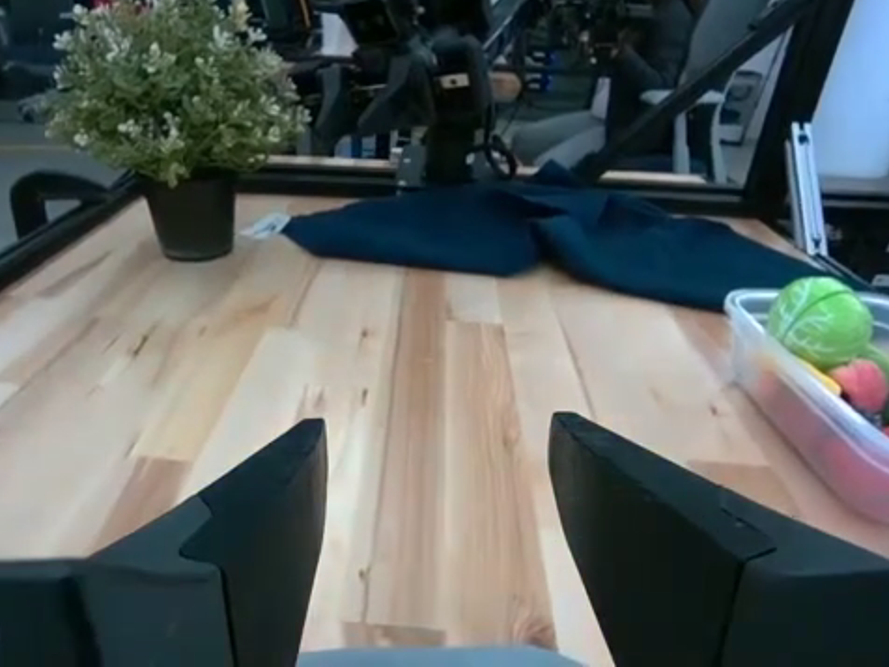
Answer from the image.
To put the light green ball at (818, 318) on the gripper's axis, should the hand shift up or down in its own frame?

Down.

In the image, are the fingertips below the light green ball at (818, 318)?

Yes.

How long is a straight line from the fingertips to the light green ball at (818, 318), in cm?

Roughly 32.1 cm.

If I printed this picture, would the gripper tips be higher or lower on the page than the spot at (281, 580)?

Higher.

